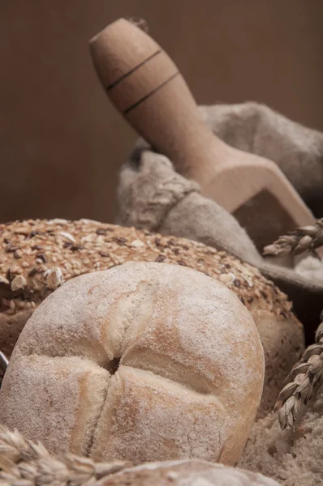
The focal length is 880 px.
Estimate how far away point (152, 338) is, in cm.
30.6
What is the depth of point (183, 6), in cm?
51.6
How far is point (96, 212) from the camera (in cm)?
52.5
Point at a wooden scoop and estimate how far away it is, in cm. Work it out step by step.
Pixel: (191, 135)
Edges: (96, 35), (286, 231)
Span in the image = sqrt((286 - 96)^2 + (231 - 35)^2) = 273 px
Real span ≈ 14.0 cm
Distance from the camera = focal length * real span / span in the image = 880 * 14.0 / 273 = 45.1 cm
